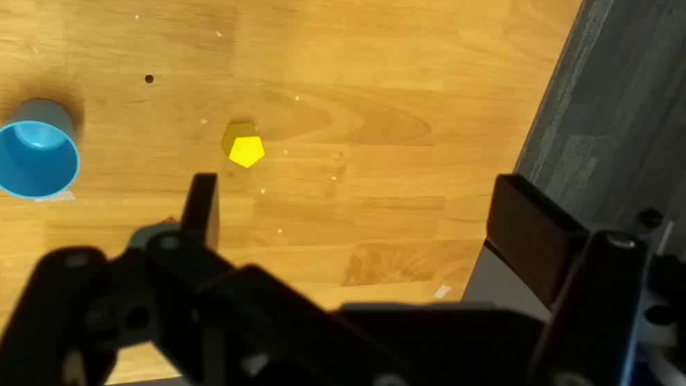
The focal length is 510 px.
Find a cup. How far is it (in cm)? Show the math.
Location: (32, 152)
Edge pixels: (4, 190), (70, 116)
Apparent size = sqrt((70 - 4)^2 + (190 - 116)^2) = 99 px
Actual size ≈ 9.5 cm
Distance from the camera = focal length * actual size / apparent size = 510 * 9.5 / 99 = 48.9 cm
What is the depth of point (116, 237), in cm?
61.0
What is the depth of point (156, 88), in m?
0.542
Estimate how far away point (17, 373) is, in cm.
7.8
